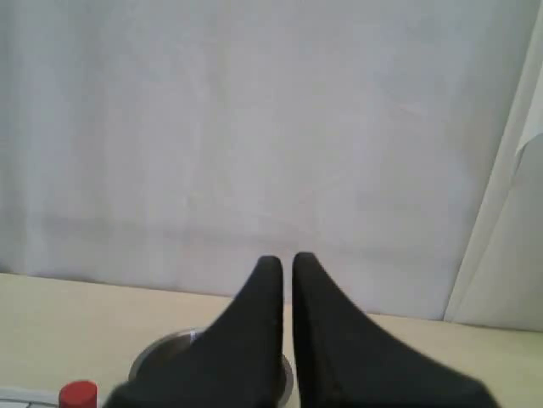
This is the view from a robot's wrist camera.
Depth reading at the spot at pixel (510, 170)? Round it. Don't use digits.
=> sixty-four centimetres
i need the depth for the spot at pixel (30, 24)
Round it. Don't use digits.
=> sixty-two centimetres
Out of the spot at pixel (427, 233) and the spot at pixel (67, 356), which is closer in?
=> the spot at pixel (67, 356)
